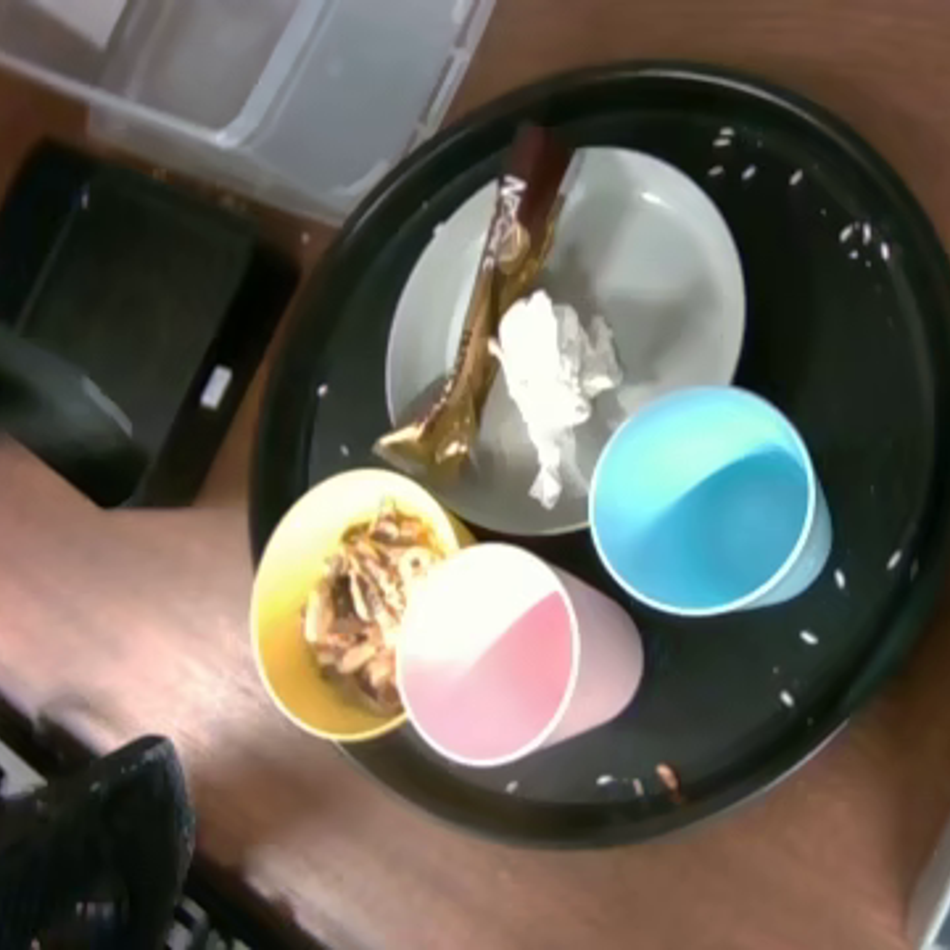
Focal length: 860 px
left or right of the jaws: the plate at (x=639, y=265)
Right

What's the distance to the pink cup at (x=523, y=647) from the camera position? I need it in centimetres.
36.3 cm

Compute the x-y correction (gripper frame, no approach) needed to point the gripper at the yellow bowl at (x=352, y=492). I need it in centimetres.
Left 11.6 cm / down 10.8 cm

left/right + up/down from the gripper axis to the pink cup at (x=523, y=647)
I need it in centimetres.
Left 2.9 cm / down 14.7 cm

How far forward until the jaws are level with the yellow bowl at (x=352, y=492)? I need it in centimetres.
29.9 cm

